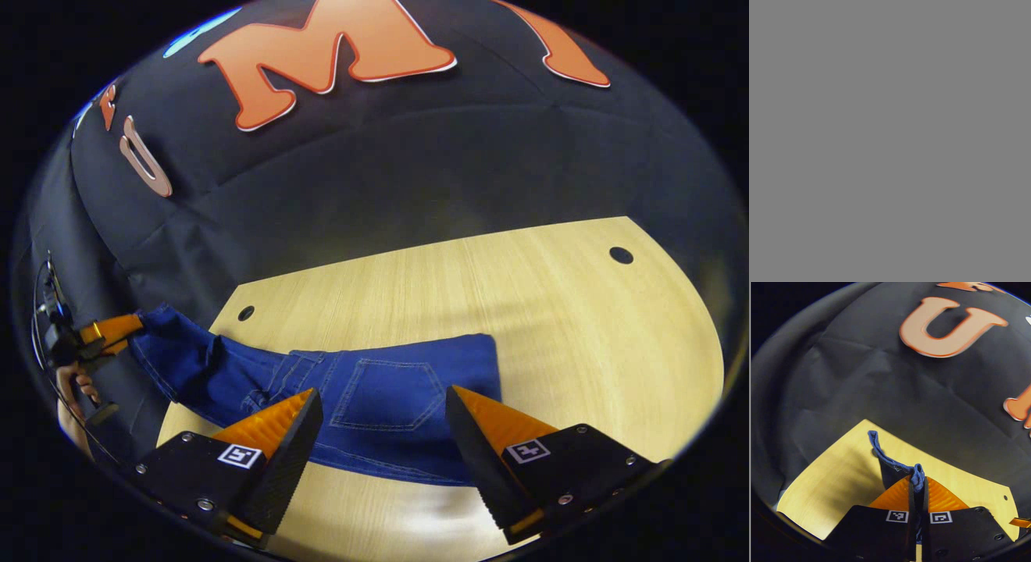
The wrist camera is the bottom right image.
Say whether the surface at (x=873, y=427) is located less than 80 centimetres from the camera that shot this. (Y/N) Y
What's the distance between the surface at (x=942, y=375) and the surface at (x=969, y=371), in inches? 3.8 inches
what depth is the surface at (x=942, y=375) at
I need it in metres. 0.375 metres
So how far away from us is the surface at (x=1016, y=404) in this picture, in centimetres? 28.3 centimetres
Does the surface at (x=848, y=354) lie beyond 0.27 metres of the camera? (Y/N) Y
